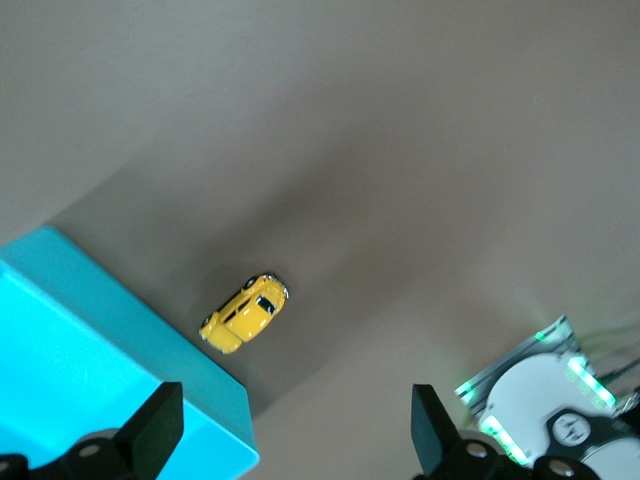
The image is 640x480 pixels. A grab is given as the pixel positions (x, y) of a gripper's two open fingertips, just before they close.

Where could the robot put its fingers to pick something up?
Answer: [[217, 287], [272, 333]]

